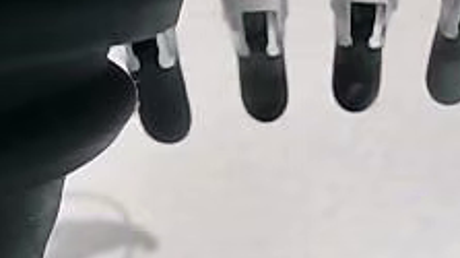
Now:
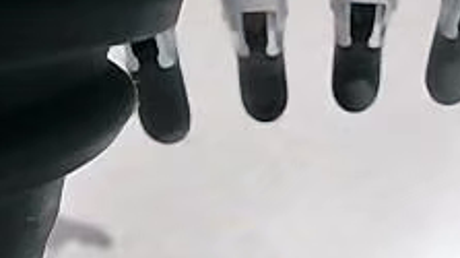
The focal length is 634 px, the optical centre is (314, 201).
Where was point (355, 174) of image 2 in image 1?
out of view
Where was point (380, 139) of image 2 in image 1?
out of view
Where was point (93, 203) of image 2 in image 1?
out of view
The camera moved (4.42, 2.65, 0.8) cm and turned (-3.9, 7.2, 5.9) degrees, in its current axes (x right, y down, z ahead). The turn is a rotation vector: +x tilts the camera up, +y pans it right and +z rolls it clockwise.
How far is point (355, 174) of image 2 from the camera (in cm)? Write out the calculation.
In image 1: out of view, so can't triangulate
Estimated depth: about 51.3 cm
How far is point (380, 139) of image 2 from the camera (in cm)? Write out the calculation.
In image 1: out of view, so can't triangulate
Estimated depth: about 51.6 cm
